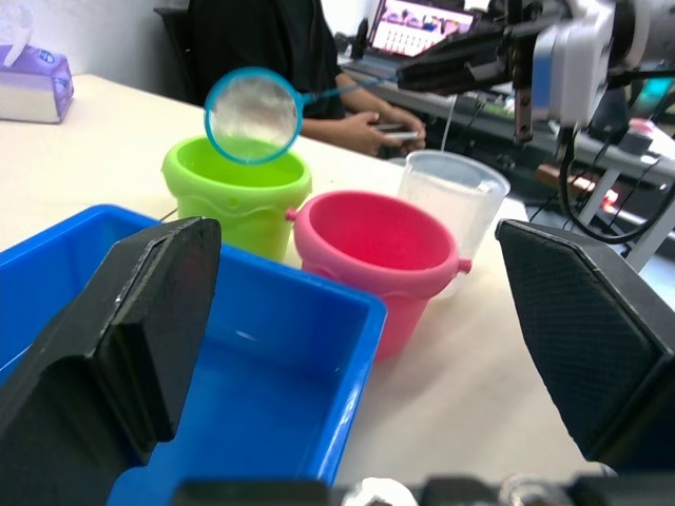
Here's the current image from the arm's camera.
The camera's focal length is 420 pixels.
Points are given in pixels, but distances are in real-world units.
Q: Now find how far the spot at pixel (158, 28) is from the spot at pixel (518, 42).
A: Approximately 104.5 centimeters.
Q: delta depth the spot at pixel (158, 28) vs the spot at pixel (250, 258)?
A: Approximately 77.2 centimeters.
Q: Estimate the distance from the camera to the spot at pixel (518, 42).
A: Approximately 22.8 centimeters.
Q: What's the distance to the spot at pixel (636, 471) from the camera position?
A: Approximately 6.2 centimeters.
